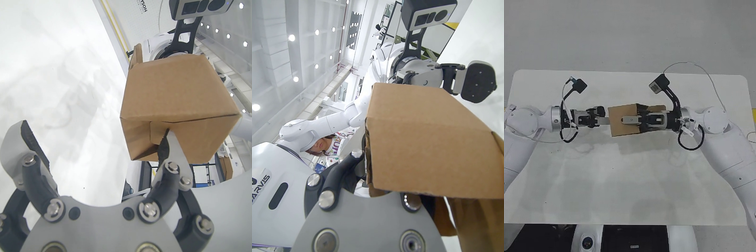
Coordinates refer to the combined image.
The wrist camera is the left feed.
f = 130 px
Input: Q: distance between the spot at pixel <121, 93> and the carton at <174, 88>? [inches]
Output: about 18.9 in
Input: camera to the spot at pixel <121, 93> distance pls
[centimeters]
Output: about 57.8 cm
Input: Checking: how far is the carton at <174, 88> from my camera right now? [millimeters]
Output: about 115 mm
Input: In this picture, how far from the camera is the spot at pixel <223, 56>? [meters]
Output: about 5.399 m
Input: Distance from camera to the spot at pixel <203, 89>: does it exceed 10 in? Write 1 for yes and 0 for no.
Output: 0
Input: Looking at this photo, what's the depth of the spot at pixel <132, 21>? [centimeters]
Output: about 241.6 cm
